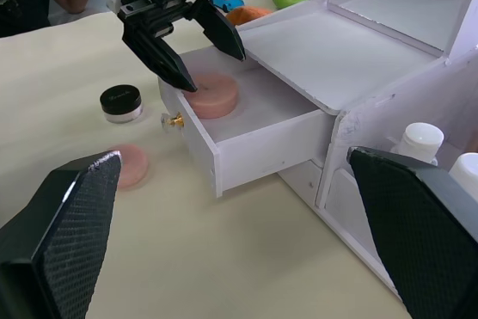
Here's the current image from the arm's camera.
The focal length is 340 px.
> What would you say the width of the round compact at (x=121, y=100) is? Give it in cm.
4.9 centimetres
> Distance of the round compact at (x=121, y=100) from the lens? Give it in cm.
43.4 centimetres
